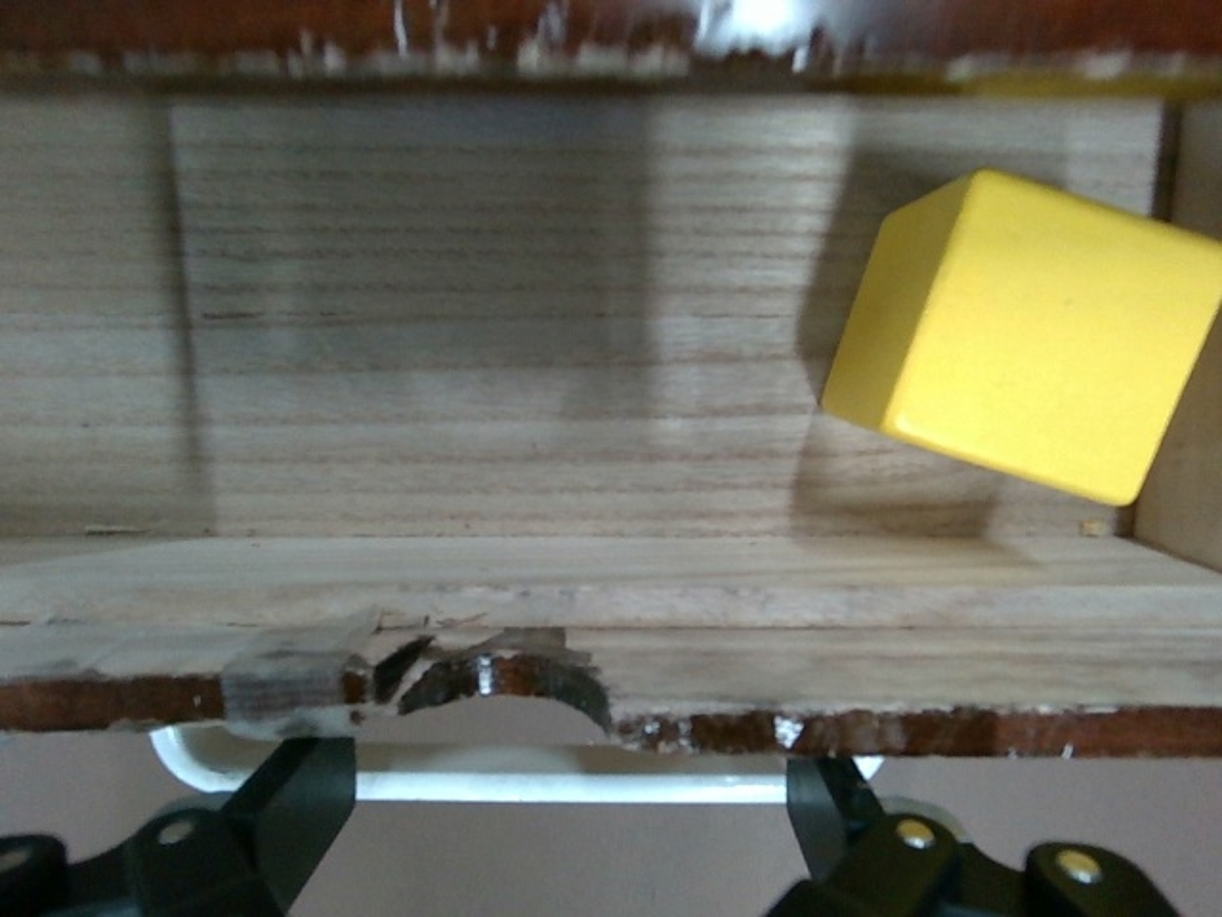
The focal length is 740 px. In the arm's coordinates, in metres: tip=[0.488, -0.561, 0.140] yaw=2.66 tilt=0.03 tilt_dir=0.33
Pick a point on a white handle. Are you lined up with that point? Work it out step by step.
White handle: pixel (573, 784)
Spot straight below the gripper: (580, 687)
Gap right in the picture ~ -0.003 m
Gap up in the picture ~ -0.037 m
Picture right, in the arm's axes = (cos(yaw), sin(yaw)) = (cos(2.66), sin(2.66)) = (-0.886, 0.463)
Picture up, in the arm's axes = (-sin(yaw), cos(yaw)) = (-0.463, -0.886)
Move = gap right * picture right + gap up * picture up = -0.003 * (-0.886, 0.463) + (-0.037) * (-0.463, -0.886) = (0.020, 0.031) m
Goal = tip + move = (0.488, -0.561) + (0.020, 0.031) = (0.508, -0.530) m
Length of the move = sqrt(0.020**2 + 0.031**2) = 0.037 m
Lined up (within 0.02 m)? 0.037 >= 0.02, so no
